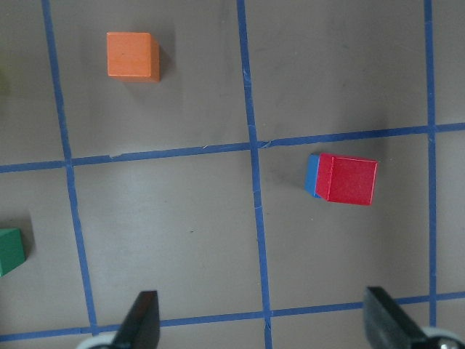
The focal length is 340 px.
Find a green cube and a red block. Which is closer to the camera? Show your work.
Green cube: at (11, 252), depth ≈ 43.1 cm
Red block: at (346, 178), depth ≈ 35.6 cm
Comparison: 35.6 < 43.1
Answer: red block
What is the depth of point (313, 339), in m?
0.48
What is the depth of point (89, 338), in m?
0.47
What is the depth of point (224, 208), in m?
0.45
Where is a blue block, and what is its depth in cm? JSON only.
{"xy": [314, 160], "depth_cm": 41.9}
